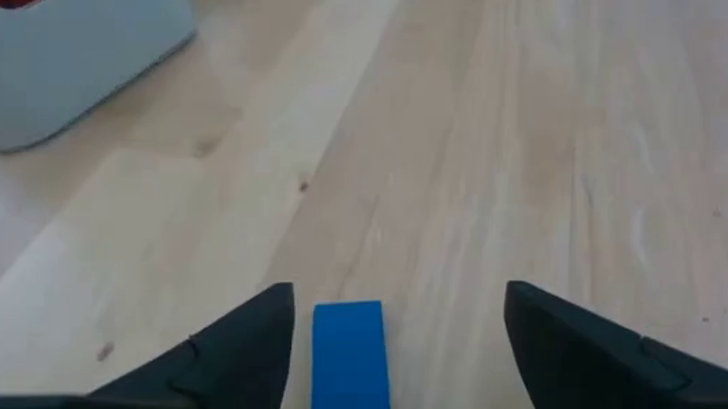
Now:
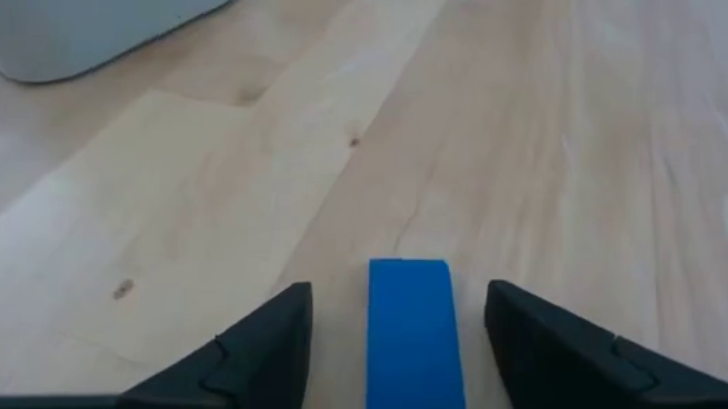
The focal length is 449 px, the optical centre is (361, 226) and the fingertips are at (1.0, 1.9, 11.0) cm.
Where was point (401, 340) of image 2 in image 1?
[342, 383]
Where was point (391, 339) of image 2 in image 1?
[334, 381]
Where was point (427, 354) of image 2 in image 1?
[363, 396]
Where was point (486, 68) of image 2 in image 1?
[425, 95]
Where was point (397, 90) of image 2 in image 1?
[342, 128]
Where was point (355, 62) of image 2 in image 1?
[304, 100]
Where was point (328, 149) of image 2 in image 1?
[279, 198]
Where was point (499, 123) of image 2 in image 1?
[435, 155]
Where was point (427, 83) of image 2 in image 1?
[370, 117]
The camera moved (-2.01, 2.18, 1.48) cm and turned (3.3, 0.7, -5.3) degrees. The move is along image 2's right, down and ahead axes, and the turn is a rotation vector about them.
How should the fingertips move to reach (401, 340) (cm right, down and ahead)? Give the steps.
Match in image 1: (342, 383)
Lens distortion: small
Without the rotation = (342, 383) rotated by (-3.3, -0.7, 5.3) degrees = (320, 410)
Shift in x = 320 − 401 = -81 px
Pixels from centre = 320 − 361 = -41 px
Depth = (focal length × move right − pixels from centre × move ahead) / shift = (449 × (-2.01) − (-41) × 1.48) / (-81) = (-902.49 − (-60.68)) / (-81) = -841.81 / (-81) = 10.4 cm
Right of the camera = (x − centre x) × depth / focal length = (401 − 361) × 10.4 / 449 = 0.9 cm
Down from the camera = (y − centre y) × depth / focal length = (340 − 226) × 10.4 / 449 = 2.6 cm
Offset = (right, down, depth) − fingertips = (0.9, 2.6, 10.4) − (1.0, 1.9, 11.0) = (-0.1, 0.7, -0.6) cm
Between the fingers? yes
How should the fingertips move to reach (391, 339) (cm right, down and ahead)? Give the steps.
Match in image 1: (334, 381)
Lens distortion: small
Without the rotation = (334, 381) rotated by (-3.3, -0.7, 5.3) degrees = (312, 407)
Shift in x = 312 − 391 = -79 px
Pixels from centre = 312 − 361 = -49 px
Depth = (focal length × move right − pixels from centre × move ahead) / shift = (449 × (-2.01) − (-49) × 1.48) / (-79) = (-902.49 − (-72.52)) / (-79) = -829.97 / (-79) = 10.5 cm
Right of the camera = (x − centre x) × depth / focal length = (391 − 361) × 10.5 / 449 = 0.7 cm
Down from the camera = (y − centre y) × depth / focal length = (339 − 226) × 10.5 / 449 = 2.6 cm
Offset = (right, down, depth) − fingertips = (0.7, 2.6, 10.5) − (1.0, 1.9, 11.0) = (-0.3, 0.7, -0.5) cm
Between the fingers? yes
